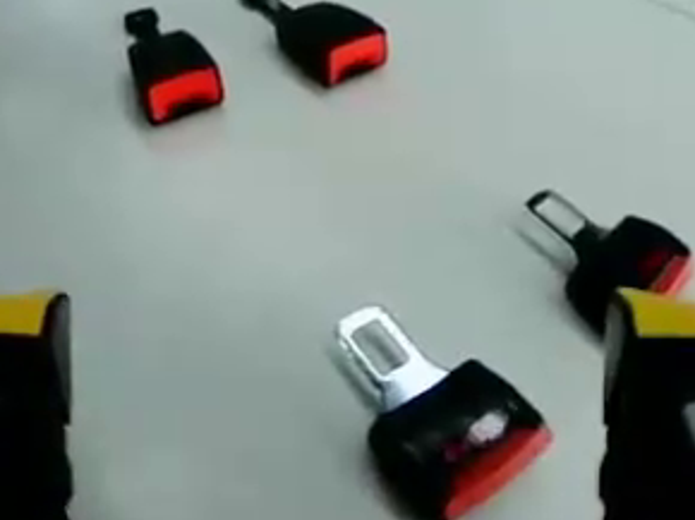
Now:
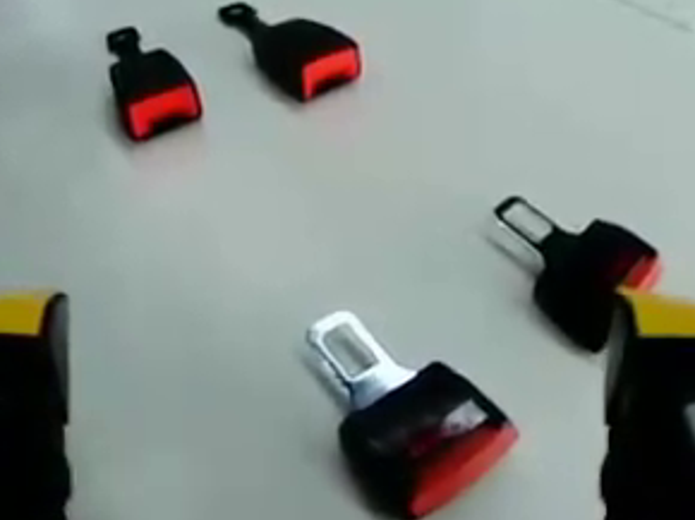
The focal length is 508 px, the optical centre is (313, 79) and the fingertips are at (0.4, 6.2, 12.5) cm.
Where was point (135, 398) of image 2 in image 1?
[149, 395]
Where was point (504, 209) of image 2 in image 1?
[536, 202]
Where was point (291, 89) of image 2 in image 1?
[315, 75]
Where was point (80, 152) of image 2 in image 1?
[95, 135]
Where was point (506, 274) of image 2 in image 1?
[539, 270]
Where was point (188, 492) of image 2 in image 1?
[205, 494]
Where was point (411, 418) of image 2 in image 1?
[445, 419]
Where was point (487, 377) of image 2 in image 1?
[522, 377]
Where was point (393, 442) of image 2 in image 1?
[427, 445]
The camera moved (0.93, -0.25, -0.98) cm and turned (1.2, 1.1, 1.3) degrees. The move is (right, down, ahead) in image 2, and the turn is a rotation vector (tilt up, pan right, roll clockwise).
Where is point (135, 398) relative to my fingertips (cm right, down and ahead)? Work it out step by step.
Same point in image 1: (149, 395)
Lens distortion: too large to triangulate
Depth by eye: about 16.5 cm
Right of the camera: about -7.1 cm
Down from the camera: about 12.8 cm
Offset = (right, down, depth) - fingertips = (-7.1, 12.8, 16.5) - (0.4, 6.2, 12.5) = (-7.5, 6.6, 4.0) cm
Between the fingers? no
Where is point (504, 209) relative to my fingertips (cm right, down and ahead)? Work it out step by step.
Same point in image 1: (536, 202)
Lens distortion: too large to triangulate
Depth by eye: about 23.3 cm
Right of the camera: about 9.4 cm
Down from the camera: about 6.5 cm
Offset = (right, down, depth) - fingertips = (9.4, 6.5, 23.3) - (0.4, 6.2, 12.5) = (9.0, 0.3, 10.8) cm
Between the fingers? no
